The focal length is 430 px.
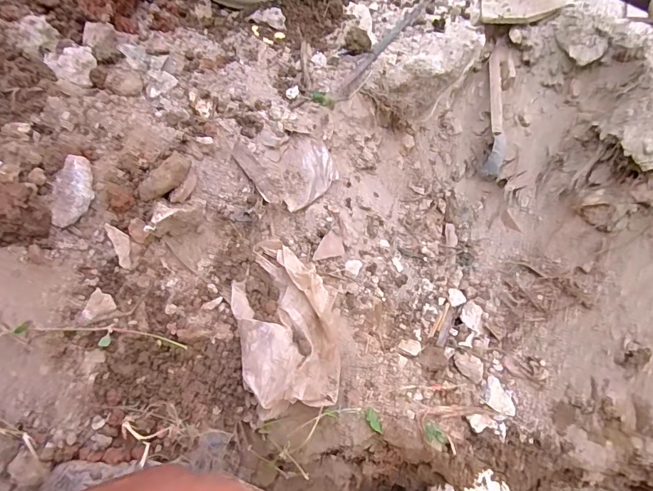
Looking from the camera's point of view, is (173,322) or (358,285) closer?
(173,322)

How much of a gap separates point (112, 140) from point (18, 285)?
180 millimetres

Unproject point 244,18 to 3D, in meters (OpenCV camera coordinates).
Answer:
(-0.119, -0.327, 0.621)

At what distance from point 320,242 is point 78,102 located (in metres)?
0.321

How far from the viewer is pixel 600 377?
0.519 metres

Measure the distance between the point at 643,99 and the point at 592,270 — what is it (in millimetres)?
209

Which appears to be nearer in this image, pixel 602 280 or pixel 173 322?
pixel 173 322

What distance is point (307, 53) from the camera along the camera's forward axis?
23.35 inches

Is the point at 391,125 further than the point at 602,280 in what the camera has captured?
Yes

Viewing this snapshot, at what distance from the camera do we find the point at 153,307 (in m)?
0.462

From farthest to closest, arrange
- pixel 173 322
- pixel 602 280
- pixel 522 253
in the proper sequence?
pixel 522 253 > pixel 602 280 > pixel 173 322

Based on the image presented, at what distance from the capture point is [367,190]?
60.3 cm

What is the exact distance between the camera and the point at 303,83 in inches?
22.68

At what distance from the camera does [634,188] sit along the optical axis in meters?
0.504

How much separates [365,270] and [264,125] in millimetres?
228

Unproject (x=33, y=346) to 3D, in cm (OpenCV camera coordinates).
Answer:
(-27.8, 9.6, 40.7)

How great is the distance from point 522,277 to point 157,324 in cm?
46.4

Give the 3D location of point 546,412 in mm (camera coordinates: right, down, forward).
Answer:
(278, 210, 543)

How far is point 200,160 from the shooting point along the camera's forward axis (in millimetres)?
513

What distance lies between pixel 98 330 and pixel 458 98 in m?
0.551

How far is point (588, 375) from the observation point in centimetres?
52.6

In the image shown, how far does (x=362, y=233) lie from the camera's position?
1.935 feet

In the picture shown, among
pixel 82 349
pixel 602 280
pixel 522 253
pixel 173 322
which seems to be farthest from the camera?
pixel 522 253
